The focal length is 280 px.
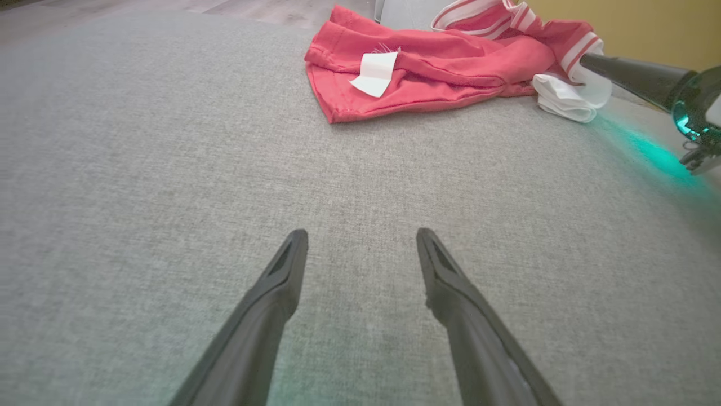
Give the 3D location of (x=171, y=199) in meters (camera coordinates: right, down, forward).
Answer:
(-0.088, -0.007, 0.126)

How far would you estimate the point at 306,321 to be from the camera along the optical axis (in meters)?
0.10

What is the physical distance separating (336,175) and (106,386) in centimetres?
12.4

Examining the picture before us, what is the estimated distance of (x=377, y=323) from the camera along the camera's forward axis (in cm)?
10.7

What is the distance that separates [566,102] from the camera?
22.9cm

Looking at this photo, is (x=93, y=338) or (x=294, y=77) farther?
(x=294, y=77)

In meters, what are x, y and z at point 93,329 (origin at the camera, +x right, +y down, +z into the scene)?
(-0.096, 0.041, 0.094)

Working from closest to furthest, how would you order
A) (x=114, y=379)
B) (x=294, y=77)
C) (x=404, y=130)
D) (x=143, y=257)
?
(x=114, y=379) < (x=143, y=257) < (x=404, y=130) < (x=294, y=77)

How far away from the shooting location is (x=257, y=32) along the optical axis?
0.28m

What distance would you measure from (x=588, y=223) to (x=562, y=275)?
0.160ft

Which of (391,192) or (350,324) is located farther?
(391,192)

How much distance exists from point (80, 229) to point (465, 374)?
0.16 meters

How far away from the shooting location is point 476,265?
12.8 centimetres

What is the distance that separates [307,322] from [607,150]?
0.26m

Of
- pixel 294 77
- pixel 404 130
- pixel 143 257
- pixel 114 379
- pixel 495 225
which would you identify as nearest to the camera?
pixel 114 379

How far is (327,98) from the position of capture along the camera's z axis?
0.603 feet

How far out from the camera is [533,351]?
4.25 inches

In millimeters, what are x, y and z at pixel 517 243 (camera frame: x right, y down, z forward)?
(80, 14, 139)

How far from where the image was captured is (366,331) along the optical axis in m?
0.10

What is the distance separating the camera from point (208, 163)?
0.467 ft

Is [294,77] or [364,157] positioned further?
[294,77]

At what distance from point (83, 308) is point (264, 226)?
7.2cm

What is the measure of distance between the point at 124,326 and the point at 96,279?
0.96 inches
